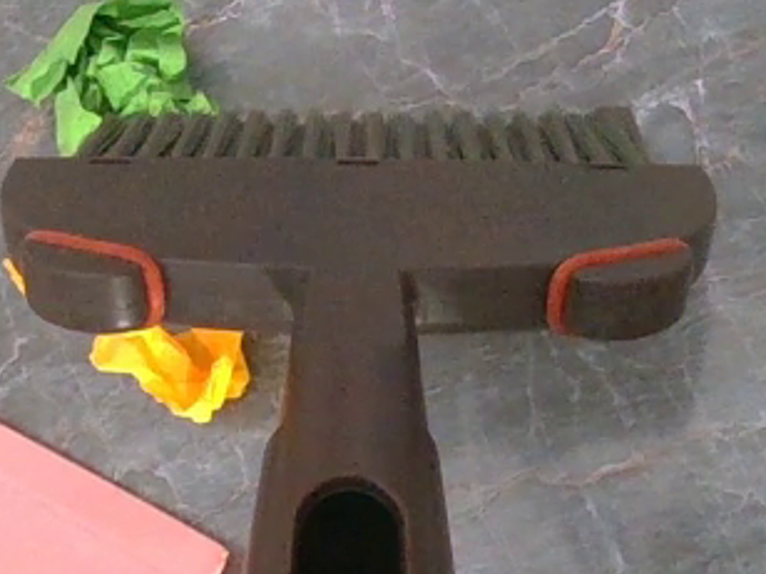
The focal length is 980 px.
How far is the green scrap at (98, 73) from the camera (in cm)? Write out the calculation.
Real span ~ 5.4 cm
Opposite edges: (19, 96), (184, 49)
Span in pixels = sqrt((184 - 19)**2 + (96 - 49)**2) = 172 px
Distance = focal length * real span / span in pixels = 980 * 5.4 / 172 = 30.8 cm
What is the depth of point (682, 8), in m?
0.26
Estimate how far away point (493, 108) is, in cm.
27.6
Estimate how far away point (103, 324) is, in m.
0.17
